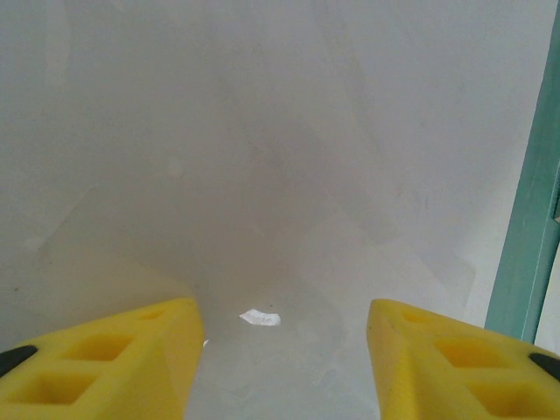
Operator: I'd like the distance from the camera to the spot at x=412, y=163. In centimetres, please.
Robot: 12.1 cm from the camera.
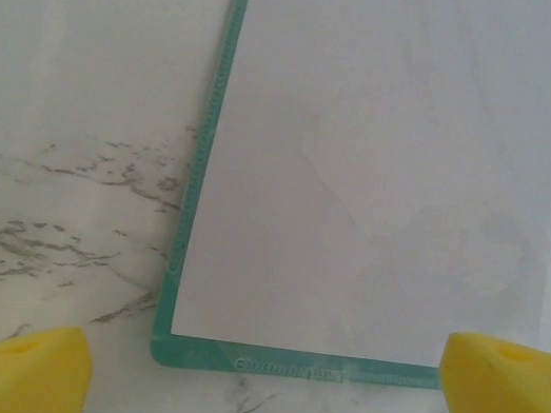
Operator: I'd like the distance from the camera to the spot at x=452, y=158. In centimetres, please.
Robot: 17.6 cm from the camera.
